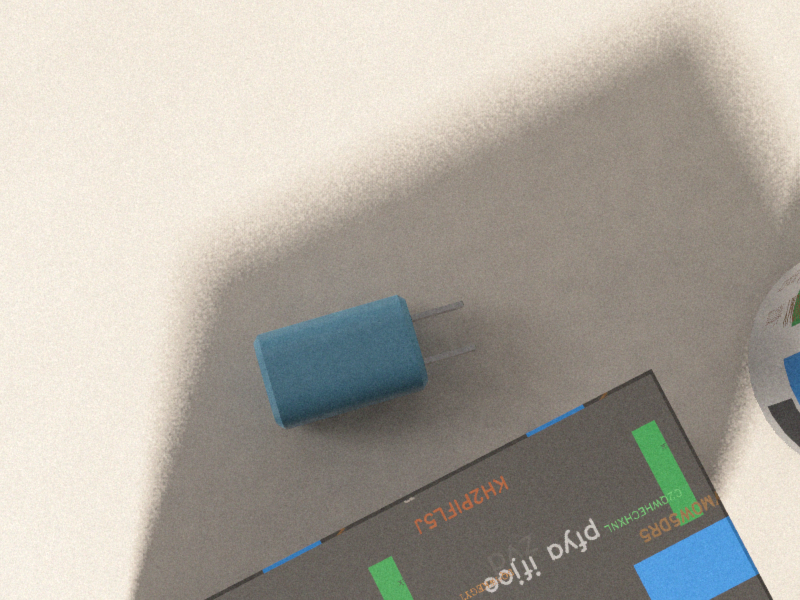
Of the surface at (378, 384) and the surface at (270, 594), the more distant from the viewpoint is the surface at (378, 384).
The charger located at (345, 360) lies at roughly 61.2 centimetres from the camera.
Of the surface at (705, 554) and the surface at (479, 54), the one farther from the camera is the surface at (479, 54).
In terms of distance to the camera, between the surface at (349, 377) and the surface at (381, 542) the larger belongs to the surface at (349, 377).
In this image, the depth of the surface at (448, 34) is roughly 64.9 centimetres.
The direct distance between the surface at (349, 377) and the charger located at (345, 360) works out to 0.5 centimetres.
